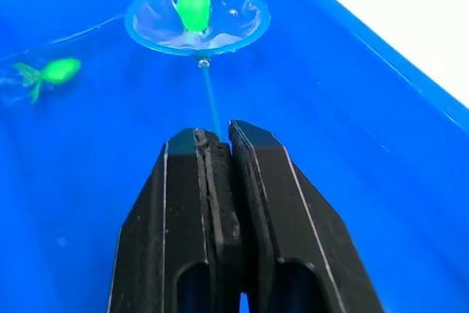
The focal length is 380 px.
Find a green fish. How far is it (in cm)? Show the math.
Position in the image: (58, 71)
Edges: (22, 84), (73, 58)
Span in pixels = sqrt((73 - 22)**2 + (84 - 58)**2) = 57 px
Actual span ~ 3.7 cm
Depth = focal length * actual span / span in pixels = 380 * 3.7 / 57 = 24.7 cm
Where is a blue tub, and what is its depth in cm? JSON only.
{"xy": [39, 181], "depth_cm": 20.9}
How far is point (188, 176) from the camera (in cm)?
6.7
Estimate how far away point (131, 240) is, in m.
0.060
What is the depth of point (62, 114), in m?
0.234
